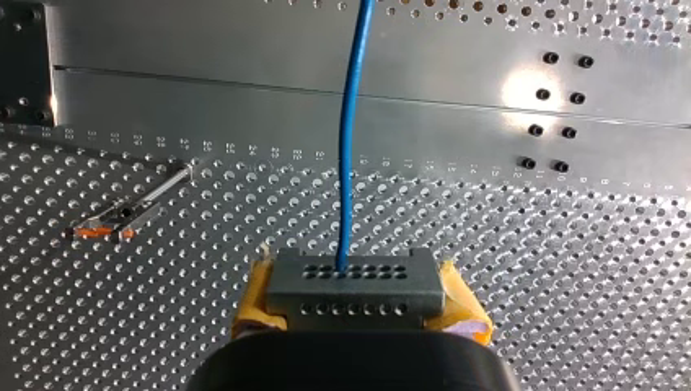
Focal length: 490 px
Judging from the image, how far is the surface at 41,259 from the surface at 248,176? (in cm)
21.5cm
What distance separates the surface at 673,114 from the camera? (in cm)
Roughly 43.0cm.
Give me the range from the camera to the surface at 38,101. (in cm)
41.8cm, roughly.
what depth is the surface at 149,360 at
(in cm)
The surface at 149,360 sits about 50.1cm away.
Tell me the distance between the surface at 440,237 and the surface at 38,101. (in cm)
Estimated: 37.3cm.
